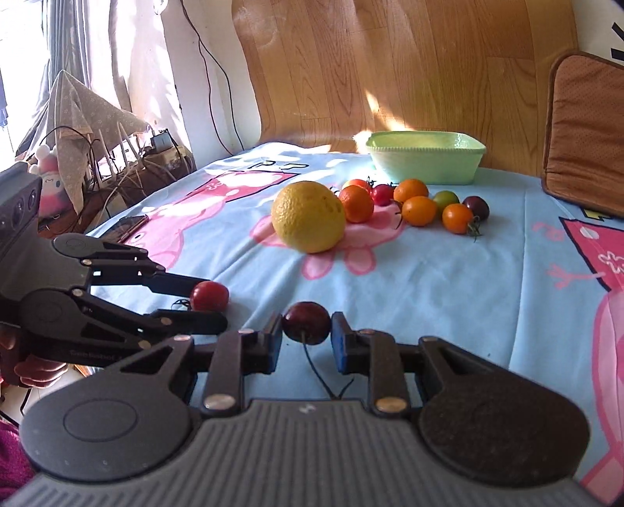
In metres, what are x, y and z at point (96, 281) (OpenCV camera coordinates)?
(-0.157, 0.024, 0.178)

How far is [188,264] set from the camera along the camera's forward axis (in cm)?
28.9

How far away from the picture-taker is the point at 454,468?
0.035 m

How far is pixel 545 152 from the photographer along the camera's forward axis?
1.139 feet

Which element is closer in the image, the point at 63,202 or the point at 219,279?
the point at 219,279

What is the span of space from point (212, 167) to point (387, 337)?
0.635m

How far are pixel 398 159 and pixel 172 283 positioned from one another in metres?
0.301

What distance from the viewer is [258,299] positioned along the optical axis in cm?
22.1

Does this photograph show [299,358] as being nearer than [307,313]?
No

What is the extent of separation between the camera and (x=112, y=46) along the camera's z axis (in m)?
0.690

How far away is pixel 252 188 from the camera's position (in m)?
0.456

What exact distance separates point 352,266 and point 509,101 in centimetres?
43.1

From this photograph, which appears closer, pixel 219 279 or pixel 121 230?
pixel 219 279

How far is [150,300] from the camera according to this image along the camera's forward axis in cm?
24.6

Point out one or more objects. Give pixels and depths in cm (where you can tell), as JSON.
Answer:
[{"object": "brown cushion", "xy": [581, 133]}, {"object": "dark tomato", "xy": [306, 323], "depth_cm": 13.6}, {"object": "bowl", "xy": [425, 162], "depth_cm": 34.1}, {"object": "red tomato", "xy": [210, 296], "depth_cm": 20.5}, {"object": "yellow fruit", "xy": [308, 217], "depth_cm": 23.1}]

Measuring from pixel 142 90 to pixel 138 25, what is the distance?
0.247 m

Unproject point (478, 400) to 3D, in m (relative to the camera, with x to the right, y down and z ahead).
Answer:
(0.039, 0.033, 0.050)

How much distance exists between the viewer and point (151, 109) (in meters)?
0.807
